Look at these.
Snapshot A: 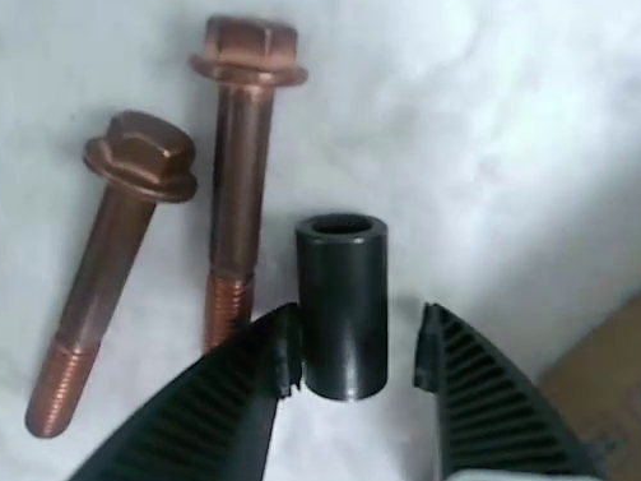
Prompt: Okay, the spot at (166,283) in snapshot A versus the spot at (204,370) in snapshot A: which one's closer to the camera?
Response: the spot at (204,370) in snapshot A

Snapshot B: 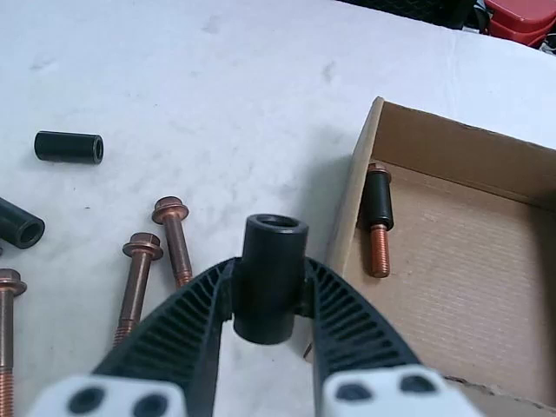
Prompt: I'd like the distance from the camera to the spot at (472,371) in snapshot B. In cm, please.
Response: 20.8 cm

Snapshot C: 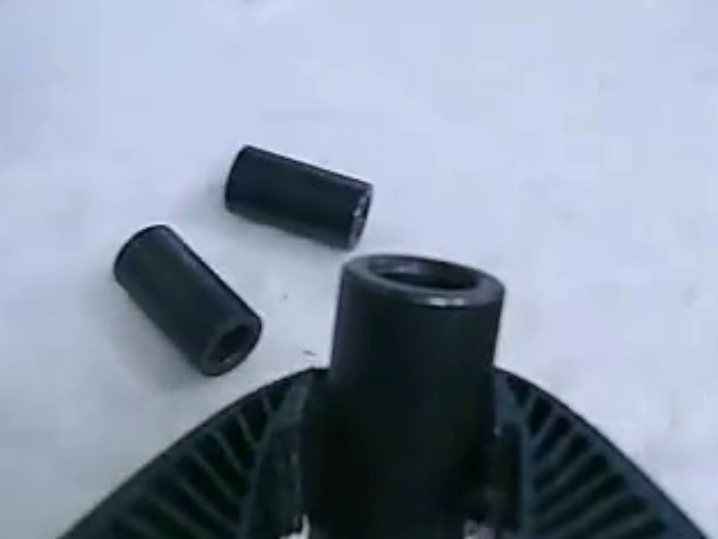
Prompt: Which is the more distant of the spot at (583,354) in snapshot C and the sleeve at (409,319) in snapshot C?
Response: the spot at (583,354) in snapshot C

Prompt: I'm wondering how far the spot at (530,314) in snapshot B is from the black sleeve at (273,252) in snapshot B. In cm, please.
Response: 19.4 cm

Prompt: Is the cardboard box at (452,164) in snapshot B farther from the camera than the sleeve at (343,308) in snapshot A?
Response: yes

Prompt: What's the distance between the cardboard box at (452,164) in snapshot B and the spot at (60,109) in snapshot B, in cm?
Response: 27.0 cm

